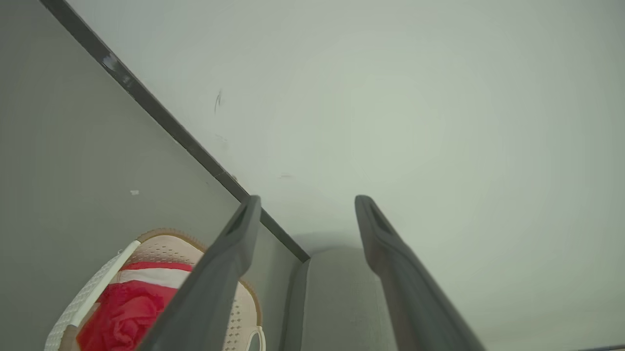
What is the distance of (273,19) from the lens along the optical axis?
407 mm

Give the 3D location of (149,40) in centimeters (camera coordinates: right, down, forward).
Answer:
(-32.9, -26.3, 46.8)

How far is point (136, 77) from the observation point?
50.4cm

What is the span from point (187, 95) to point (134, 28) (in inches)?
6.21

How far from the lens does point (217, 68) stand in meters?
0.471

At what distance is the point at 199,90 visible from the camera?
502mm

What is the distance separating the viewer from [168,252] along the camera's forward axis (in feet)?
1.285

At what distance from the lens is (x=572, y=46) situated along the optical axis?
0.356 metres

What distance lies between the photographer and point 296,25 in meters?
0.406

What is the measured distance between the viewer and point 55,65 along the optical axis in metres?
0.412

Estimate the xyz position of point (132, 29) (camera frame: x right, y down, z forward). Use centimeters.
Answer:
(-36.1, -28.1, 45.9)

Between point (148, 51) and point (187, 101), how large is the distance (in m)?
0.123

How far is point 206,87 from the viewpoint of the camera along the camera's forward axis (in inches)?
19.49

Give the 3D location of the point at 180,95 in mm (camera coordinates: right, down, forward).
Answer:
(-287, -162, 516)
